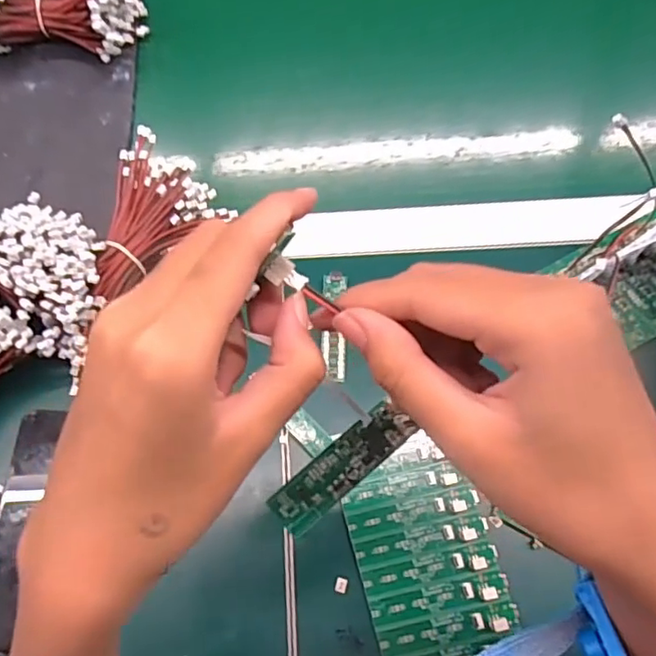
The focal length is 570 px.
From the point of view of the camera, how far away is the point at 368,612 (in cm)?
34.7

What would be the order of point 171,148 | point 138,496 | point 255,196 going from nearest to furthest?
point 138,496 → point 255,196 → point 171,148

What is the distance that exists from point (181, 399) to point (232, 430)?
0.03 m

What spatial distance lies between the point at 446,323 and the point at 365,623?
0.25 m

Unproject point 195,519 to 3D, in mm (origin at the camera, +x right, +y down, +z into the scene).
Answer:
(-40, 58, 167)

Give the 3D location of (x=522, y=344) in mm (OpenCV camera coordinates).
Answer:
(51, 5, 158)

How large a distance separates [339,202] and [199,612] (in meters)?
0.33

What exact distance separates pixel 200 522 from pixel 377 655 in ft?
0.74

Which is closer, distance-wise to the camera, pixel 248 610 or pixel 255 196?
pixel 248 610

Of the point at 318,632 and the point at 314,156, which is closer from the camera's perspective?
the point at 318,632

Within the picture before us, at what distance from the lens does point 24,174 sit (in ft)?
1.56

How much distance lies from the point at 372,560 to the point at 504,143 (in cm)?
35.9

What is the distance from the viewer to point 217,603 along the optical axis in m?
0.35

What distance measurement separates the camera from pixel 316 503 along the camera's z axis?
10.15 inches

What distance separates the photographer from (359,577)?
35.5 centimetres

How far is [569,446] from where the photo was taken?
156 millimetres

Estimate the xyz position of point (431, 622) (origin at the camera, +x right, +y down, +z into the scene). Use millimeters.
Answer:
(62, 179, 344)

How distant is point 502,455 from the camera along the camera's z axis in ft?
0.54

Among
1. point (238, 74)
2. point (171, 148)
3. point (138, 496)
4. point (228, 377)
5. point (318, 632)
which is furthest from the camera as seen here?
point (238, 74)

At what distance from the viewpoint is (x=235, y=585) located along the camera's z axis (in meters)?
0.35

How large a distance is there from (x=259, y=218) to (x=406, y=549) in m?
0.27

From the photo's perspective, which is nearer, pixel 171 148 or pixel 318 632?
pixel 318 632

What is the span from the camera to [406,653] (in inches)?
13.30
